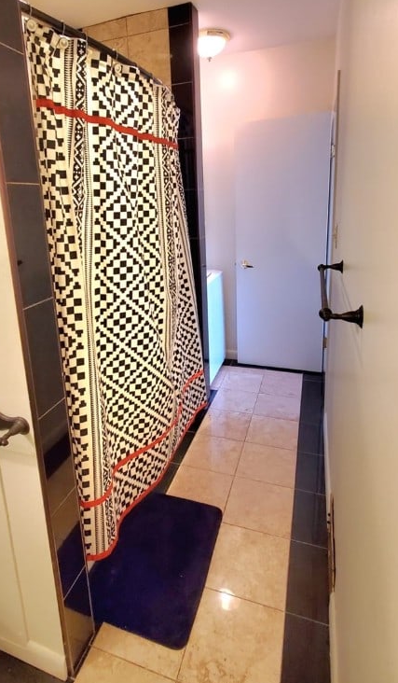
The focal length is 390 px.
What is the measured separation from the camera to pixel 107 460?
1.46 m

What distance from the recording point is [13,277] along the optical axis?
0.88 meters

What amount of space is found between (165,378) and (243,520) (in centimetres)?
74

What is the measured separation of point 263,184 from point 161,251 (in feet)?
4.95

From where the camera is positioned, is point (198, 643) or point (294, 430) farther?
point (294, 430)

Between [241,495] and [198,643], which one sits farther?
[241,495]

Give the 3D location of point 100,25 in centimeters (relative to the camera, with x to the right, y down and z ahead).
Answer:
(-56, -180, 219)

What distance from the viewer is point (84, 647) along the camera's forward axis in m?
1.25

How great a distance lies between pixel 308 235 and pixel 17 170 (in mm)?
2362

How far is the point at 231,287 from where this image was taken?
3.32 metres

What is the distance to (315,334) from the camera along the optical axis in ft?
9.97

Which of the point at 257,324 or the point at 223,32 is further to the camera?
the point at 257,324

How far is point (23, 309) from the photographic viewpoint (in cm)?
91

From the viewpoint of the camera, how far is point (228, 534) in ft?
5.54

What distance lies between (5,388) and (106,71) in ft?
3.77

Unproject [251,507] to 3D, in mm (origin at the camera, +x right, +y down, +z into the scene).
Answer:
(247, 782, 1829)

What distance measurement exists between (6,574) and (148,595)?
55 cm

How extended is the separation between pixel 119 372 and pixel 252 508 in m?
0.91

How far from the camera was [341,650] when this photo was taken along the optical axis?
3.40ft

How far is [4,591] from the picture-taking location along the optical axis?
116 cm

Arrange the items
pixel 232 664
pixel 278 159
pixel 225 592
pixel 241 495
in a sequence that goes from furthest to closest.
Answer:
pixel 278 159 → pixel 241 495 → pixel 225 592 → pixel 232 664

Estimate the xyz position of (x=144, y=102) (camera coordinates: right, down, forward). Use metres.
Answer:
(-0.22, -0.98, 1.57)

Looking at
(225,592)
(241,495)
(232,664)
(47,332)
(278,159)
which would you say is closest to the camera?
(47,332)
